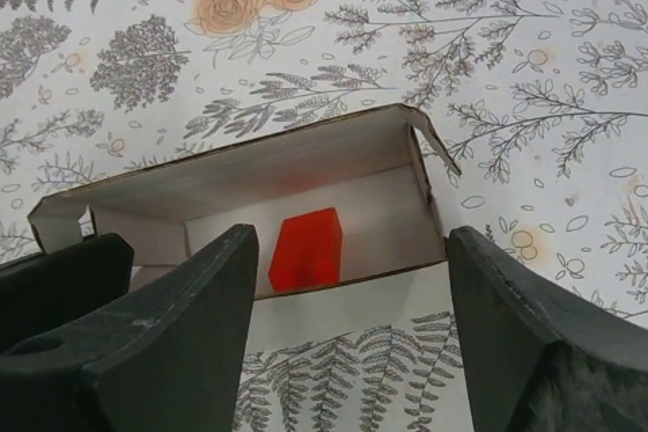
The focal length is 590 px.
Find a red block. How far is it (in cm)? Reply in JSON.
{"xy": [307, 253], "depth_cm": 23.3}
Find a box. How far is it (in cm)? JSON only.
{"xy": [299, 161], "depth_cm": 21.8}
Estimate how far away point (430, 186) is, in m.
0.273
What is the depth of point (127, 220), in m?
0.220
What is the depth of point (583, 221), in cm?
25.4
